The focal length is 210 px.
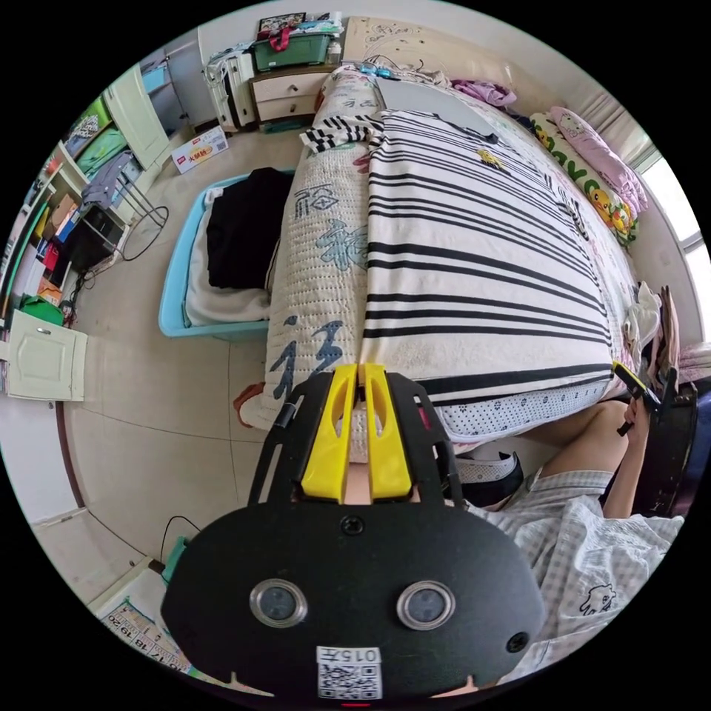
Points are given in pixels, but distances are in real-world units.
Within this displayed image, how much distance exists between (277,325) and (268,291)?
11.31 inches

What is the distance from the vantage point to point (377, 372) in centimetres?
11.6

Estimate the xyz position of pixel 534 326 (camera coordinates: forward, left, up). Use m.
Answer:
(0.202, -0.221, 0.044)

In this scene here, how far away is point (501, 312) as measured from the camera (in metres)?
0.199

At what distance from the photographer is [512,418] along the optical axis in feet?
0.659

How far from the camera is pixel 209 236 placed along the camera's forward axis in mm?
401

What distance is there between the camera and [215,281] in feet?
1.312

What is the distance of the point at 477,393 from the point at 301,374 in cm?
16.4

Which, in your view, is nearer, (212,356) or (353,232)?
(353,232)

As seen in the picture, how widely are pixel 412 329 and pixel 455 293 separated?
6.6 cm

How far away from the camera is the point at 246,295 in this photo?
433 mm

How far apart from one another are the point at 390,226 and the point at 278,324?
6.59 inches

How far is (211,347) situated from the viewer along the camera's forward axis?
25.19 inches

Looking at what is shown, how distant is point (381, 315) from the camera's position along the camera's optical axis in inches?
7.35

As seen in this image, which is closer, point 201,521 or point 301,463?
point 301,463

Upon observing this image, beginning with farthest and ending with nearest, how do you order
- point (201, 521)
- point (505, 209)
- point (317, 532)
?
point (201, 521) → point (505, 209) → point (317, 532)

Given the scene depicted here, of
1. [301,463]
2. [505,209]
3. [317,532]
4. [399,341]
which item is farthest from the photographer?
[505,209]

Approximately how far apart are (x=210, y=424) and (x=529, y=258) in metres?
0.943

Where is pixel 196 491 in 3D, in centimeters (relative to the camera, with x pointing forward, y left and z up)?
(56.3, 62.2, -49.7)

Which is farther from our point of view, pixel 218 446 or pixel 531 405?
pixel 218 446

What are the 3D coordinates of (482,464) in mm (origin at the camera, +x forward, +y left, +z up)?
(396, -289, -236)

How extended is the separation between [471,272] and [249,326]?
1.302 ft

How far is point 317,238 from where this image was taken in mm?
211
